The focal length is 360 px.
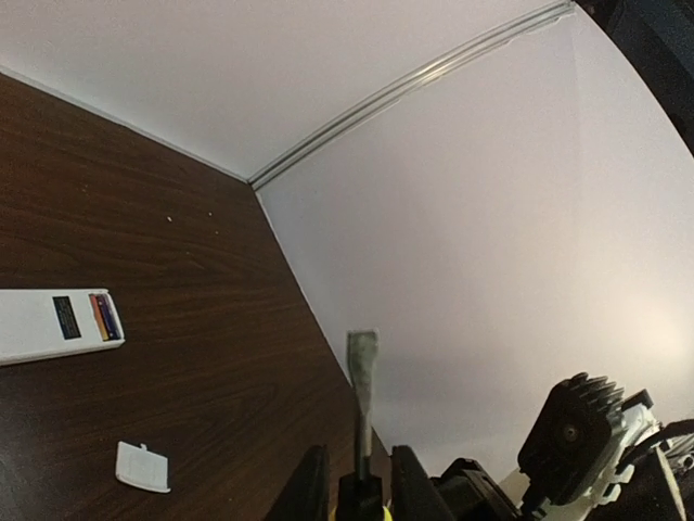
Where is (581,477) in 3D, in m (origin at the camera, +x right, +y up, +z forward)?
(0.091, -0.083, 0.112)

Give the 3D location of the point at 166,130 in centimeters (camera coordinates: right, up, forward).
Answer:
(-32.1, 23.7, 52.9)

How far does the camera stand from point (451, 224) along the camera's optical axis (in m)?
0.725

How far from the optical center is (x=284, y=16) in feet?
1.500

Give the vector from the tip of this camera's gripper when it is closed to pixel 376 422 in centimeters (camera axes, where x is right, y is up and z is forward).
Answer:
(4.3, -27.0, 64.1)

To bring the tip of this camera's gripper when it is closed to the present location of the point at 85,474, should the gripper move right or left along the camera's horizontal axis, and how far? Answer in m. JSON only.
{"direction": "left", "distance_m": 0.196}

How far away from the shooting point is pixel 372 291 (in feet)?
2.490

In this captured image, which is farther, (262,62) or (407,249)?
(407,249)

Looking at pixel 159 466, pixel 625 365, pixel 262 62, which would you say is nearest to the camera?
pixel 159 466

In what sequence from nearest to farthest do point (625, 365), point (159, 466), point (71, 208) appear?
point (159, 466), point (71, 208), point (625, 365)

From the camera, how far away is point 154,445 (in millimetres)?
258

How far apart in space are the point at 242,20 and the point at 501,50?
0.608 meters

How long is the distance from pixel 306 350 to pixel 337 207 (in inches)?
12.96

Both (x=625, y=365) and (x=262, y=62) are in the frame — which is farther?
(x=625, y=365)

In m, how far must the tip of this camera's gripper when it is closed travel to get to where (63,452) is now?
0.238

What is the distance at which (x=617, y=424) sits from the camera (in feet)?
0.344

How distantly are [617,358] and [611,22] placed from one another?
138.2cm

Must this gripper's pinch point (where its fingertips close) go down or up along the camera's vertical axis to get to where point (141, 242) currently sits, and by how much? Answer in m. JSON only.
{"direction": "up", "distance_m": 0.087}

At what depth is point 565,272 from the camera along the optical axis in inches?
25.71

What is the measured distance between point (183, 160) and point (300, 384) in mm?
422

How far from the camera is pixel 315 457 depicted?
8.3cm

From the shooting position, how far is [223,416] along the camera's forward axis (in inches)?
14.08

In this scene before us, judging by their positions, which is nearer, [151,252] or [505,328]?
[151,252]

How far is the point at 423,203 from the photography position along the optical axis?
744 mm

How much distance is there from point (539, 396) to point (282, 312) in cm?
53.2

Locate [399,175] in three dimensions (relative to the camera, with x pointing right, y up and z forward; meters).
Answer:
(0.093, 0.206, 0.762)

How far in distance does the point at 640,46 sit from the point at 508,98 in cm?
106.7
